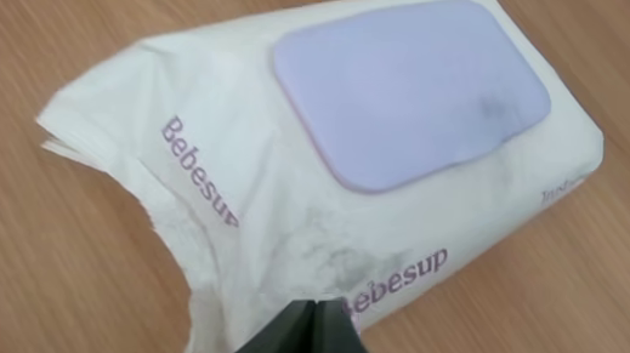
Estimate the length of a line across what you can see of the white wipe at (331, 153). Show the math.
Actual size ≈ 12.2 cm
Endpoints: (252, 16), (415, 298)
Size in the image = √((415 − 252)² + (298 − 16)²) = 326 px
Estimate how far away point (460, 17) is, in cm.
20.1
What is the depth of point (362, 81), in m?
0.169
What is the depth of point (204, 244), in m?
0.156
